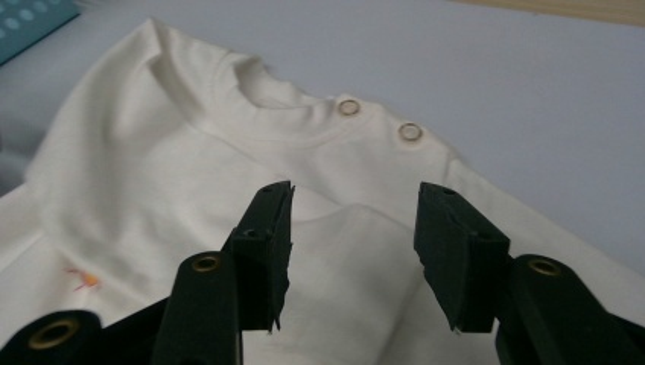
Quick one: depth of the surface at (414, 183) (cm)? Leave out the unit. 16.0
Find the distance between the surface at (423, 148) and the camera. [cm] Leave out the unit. 16.7
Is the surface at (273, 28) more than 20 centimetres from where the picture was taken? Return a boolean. true
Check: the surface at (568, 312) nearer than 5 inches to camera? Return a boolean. true
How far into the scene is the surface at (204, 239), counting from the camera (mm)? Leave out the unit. 167
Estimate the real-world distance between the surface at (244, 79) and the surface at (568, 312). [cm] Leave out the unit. 21.8
